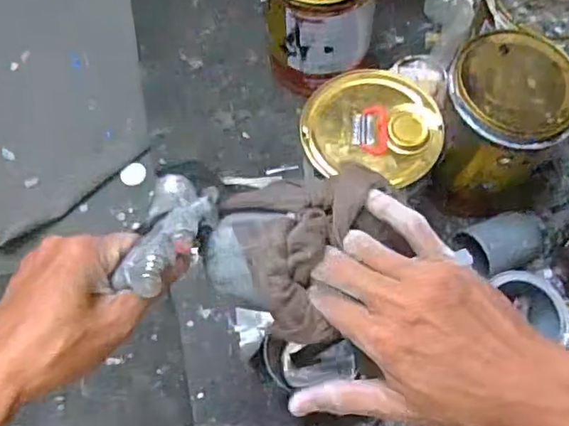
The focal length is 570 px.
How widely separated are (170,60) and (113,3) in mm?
161

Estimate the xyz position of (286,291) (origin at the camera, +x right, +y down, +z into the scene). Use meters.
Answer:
(0.001, 0.045, 0.325)

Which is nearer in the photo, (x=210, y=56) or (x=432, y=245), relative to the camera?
(x=432, y=245)

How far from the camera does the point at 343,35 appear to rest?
2.628 ft

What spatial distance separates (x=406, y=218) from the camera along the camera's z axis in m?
0.34

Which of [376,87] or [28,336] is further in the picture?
[376,87]

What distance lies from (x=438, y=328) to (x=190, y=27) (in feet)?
2.67

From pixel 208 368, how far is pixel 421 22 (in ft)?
2.28

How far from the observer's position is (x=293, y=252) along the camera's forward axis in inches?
12.88

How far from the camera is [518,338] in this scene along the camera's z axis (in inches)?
12.17

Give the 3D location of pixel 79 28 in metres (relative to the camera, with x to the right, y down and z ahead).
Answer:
(-0.350, -0.316, 0.982)

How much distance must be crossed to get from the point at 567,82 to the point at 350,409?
534mm

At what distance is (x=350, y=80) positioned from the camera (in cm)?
68.6

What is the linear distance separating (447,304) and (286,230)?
98 mm

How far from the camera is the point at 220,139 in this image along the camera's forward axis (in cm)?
89.3

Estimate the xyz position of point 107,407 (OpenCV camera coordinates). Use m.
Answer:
(-0.225, 0.248, 0.730)

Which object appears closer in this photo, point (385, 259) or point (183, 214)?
point (385, 259)

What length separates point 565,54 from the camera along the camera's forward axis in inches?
27.58

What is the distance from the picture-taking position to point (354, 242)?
342mm

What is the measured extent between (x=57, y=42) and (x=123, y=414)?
0.62 metres

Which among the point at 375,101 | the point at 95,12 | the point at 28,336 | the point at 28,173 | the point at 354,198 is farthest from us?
the point at 95,12

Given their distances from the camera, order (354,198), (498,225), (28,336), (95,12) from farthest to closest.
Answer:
(95,12) > (498,225) > (354,198) > (28,336)

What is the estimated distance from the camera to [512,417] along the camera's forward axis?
0.30 m
